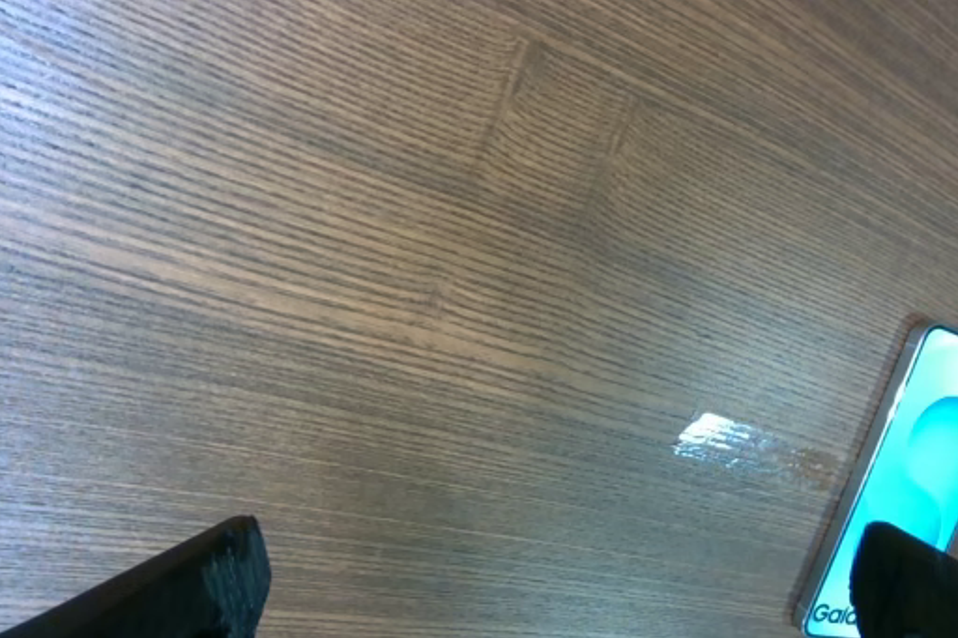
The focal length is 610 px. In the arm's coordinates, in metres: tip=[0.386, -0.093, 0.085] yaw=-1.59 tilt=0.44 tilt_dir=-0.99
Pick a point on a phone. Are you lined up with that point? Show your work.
Phone: pixel (953, 388)
Where the gripper would land: (450, 381)
Offset right in the picture ≈ 0.211 m
Offset up in the picture ≈ -0.022 m
Picture right, in the arm's axes = (cos(yaw), sin(yaw)) = (cos(-1.59), sin(-1.59)) = (-0.019, -1.000)
Picture up, in the arm's axes = (-sin(yaw), cos(yaw)) = (1.000, -0.019)
Move = offset right × picture right + offset up × picture up = 0.211 × (-0.019, -1.000) + (-0.022) × (1.000, -0.019) = (-0.026, -0.211) m
New position = tip + move = (0.386, -0.093) + (-0.026, -0.211) = (0.360, -0.304) m
Length of the move = √((-0.026)² + (-0.211)²) = 0.213 m
Lined up (within 0.02 m)? 0.213 ≥ 0.02, so no
